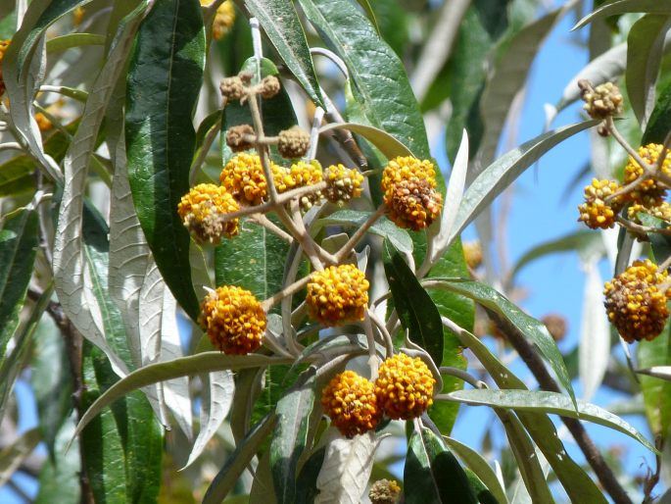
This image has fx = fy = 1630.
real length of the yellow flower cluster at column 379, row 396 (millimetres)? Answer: Approximately 31 mm
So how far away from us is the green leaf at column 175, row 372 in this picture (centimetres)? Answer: Approximately 47.9 cm
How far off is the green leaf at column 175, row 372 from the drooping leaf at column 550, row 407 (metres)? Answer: Approximately 0.109 m
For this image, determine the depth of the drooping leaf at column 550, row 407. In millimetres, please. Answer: Approximately 459 mm
